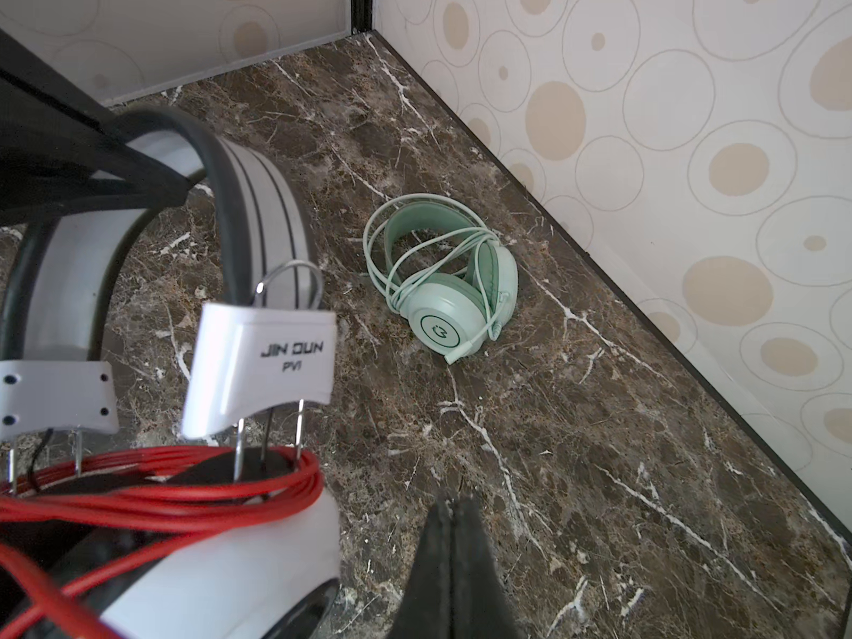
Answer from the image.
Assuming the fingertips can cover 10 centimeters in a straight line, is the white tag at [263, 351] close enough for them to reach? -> Yes.
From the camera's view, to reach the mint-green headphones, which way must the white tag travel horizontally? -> Right.
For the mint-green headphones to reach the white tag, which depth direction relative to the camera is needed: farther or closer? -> Closer.
